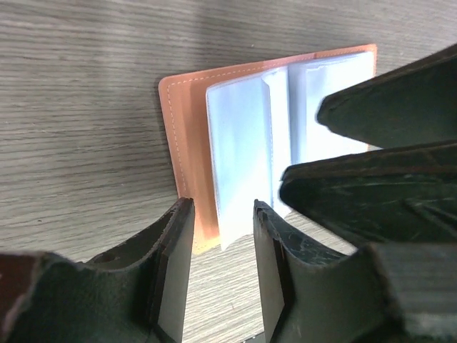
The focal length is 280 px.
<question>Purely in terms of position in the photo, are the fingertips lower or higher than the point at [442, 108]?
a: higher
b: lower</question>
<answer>b</answer>
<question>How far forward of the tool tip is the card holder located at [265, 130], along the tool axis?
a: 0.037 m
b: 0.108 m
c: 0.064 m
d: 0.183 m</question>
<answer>a</answer>
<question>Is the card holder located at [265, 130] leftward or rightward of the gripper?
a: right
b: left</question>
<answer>a</answer>
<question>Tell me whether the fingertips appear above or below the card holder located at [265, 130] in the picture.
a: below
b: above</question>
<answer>a</answer>
